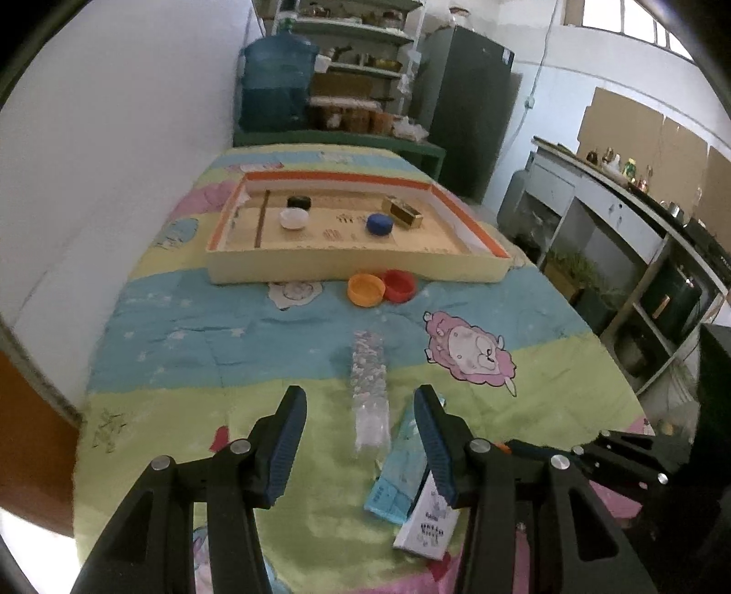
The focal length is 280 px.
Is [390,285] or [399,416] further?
[390,285]

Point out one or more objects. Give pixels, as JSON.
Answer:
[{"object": "clear bottle", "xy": [369, 389]}]

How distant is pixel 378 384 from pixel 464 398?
0.066 meters

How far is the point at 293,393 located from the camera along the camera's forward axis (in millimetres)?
113

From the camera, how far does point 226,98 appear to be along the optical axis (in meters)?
0.531

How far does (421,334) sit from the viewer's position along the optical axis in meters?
0.213

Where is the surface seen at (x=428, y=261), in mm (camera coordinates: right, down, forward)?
(60, -52, 247)

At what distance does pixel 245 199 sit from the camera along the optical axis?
33.5cm

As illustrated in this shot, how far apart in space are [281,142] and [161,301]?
0.863 m

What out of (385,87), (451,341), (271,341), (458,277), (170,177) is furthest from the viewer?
(385,87)

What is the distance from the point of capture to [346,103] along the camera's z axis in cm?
81.5

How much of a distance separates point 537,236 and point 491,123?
1.159m

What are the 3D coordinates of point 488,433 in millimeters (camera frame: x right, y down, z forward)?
(82, 75, 158)

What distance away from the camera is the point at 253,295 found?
0.212m

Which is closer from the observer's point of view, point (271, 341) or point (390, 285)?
point (271, 341)

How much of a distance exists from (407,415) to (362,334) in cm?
5.8

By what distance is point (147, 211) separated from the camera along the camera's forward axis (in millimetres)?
238

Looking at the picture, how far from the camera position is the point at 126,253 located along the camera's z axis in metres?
0.198
